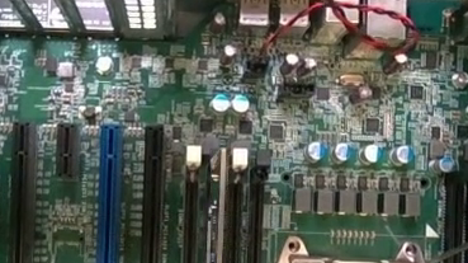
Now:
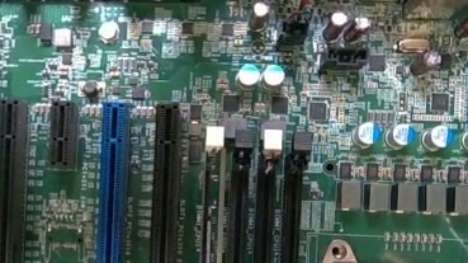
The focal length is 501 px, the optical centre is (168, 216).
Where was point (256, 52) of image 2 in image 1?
[226, 84]
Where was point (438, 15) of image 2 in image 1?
[370, 56]
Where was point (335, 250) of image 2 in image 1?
[291, 245]
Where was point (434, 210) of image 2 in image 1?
[368, 212]
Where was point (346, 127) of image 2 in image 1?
[299, 145]
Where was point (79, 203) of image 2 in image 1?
[80, 208]
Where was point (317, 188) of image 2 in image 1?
[276, 195]
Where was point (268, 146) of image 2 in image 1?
[236, 162]
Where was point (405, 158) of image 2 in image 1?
[345, 170]
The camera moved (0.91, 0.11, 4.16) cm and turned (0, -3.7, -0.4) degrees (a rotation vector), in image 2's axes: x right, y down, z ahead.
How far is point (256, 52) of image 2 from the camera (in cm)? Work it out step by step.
In image 1: (226, 84)
Lens distortion: small
Corrected for the turn = (226, 84) rotated by (0, 3.7, 0.4) degrees = (260, 83)
Disparity in y = 83 − 52 = 31 px
Pixels from centre = 83 − 216 = -133 px
Depth = (focal length × move down − pixels from centre × move ahead) ÷ disparity = (501 × 0.11 − (-133) × 4.16) ÷ 31 = (55.11 − (-553.28)) ÷ 31 = 608.39 ÷ 31 = 19.6 cm
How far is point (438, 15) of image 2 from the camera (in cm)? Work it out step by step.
In image 1: (370, 56)
Lens distortion: small
Corrected for the turn = (370, 56) rotated by (0, 3.7, 0.4) degrees = (410, 53)
Disparity in y = 53 − 15 = 38 px
Pixels from centre = 53 − 216 = -163 px
Depth = (focal length × move down − pixels from centre × move ahead) ÷ disparity = (501 × 0.11 − (-163) × 4.16) ÷ 38 = (55.11 − (-678.08)) ÷ 38 = 733.19 ÷ 38 = 19.3 cm
